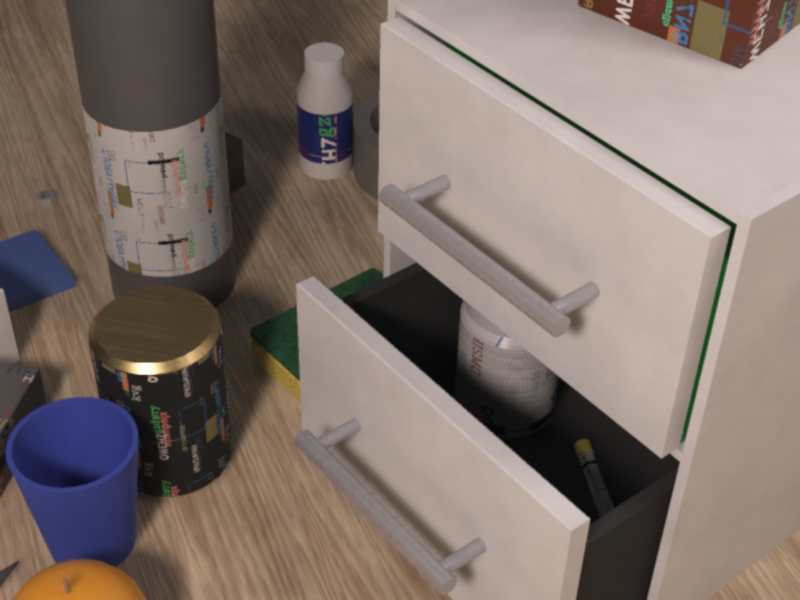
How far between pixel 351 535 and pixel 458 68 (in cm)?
29.0

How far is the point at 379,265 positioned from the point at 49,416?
0.997ft

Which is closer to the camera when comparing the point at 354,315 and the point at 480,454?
the point at 480,454

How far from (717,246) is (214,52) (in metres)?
0.388

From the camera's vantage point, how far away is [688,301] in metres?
0.542

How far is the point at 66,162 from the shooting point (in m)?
1.032

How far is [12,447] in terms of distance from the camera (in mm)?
687

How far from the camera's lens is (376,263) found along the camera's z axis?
37.11 inches

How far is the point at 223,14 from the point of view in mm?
1223

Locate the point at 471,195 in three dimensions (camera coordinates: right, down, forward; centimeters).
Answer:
(3.6, -5.2, 63.9)

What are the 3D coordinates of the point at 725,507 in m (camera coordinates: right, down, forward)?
(0.168, 0.107, 0.663)

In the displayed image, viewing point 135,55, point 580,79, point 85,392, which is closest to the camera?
point 580,79

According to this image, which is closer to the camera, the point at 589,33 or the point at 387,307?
the point at 589,33

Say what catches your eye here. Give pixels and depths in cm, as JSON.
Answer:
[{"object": "bottle", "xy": [325, 113], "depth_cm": 98.2}, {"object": "can", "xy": [166, 384], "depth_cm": 70.5}]

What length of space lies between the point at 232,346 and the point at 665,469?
0.977 feet

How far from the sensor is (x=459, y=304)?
0.800 metres

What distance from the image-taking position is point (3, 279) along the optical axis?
0.908 meters

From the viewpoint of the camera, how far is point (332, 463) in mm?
688
